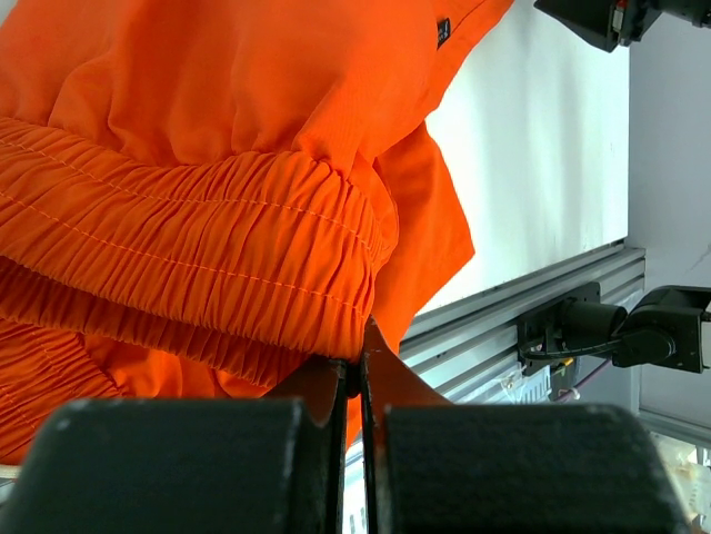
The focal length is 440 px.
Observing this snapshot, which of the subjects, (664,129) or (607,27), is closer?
(607,27)

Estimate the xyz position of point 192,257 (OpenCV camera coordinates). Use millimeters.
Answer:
(-43, -3, 113)

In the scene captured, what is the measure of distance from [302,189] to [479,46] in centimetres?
33.6

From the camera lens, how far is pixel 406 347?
353 millimetres

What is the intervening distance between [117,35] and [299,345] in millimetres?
146

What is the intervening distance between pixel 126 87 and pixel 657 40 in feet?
2.53

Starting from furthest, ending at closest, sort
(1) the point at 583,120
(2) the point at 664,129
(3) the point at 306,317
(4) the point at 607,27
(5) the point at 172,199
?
(2) the point at 664,129 > (1) the point at 583,120 > (4) the point at 607,27 > (5) the point at 172,199 > (3) the point at 306,317

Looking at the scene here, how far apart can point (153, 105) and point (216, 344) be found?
0.10m

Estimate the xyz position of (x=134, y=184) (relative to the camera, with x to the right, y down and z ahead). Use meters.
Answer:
(-0.069, -0.027, 0.133)

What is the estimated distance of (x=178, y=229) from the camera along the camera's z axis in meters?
0.12

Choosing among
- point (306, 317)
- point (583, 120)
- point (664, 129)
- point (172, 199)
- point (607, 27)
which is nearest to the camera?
point (306, 317)

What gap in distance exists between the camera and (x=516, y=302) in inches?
18.05

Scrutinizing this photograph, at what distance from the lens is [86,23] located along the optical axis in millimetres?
172

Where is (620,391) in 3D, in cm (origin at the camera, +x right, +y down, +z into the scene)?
(40.9, 18.9, 67.4)

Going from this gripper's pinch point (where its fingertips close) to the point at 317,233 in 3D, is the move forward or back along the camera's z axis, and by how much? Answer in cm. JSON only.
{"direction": "back", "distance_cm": 3.5}

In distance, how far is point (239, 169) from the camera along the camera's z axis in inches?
5.01

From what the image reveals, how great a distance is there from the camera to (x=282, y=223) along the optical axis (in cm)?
11.4

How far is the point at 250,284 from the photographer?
0.11 meters

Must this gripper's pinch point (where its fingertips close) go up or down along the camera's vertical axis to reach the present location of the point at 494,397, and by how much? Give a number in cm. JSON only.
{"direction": "down", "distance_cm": 11.1}

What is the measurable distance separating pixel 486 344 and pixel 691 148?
1.635 ft

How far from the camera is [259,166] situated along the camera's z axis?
0.417 ft

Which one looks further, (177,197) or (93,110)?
(93,110)

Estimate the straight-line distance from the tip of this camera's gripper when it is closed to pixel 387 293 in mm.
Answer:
132

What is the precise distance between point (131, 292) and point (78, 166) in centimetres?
5.2

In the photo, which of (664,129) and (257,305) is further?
(664,129)

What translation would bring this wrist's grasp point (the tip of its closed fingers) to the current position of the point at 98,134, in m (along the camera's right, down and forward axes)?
(-0.095, -0.068, 0.011)

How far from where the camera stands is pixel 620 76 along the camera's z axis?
58.4 cm
